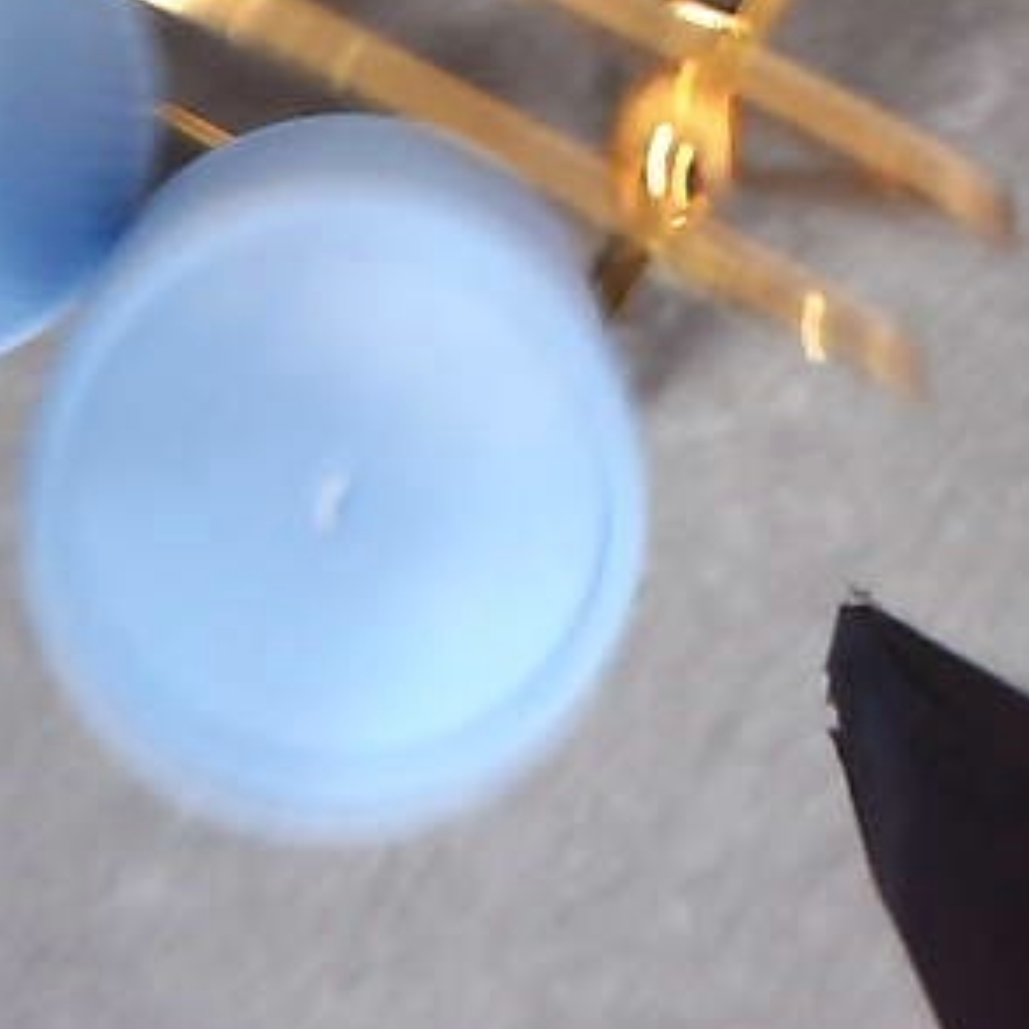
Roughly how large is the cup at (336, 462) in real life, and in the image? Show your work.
True size ≈ 6.6 cm
Edge pixels: (336, 117), (336, 838)
Apparent size = 838 - 117 = 721 px
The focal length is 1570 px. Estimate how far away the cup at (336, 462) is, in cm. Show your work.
Depth = focal length · true size / apparent size = 1570 · 6.6 / 721 = 14.4 cm
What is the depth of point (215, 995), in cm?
30.0
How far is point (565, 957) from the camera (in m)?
0.292
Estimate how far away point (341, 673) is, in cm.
14.1
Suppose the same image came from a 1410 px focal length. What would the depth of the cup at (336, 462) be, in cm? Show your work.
Depth = focal length · true size / apparent size = 1410 · 6.6 / 721 = 12.9 cm
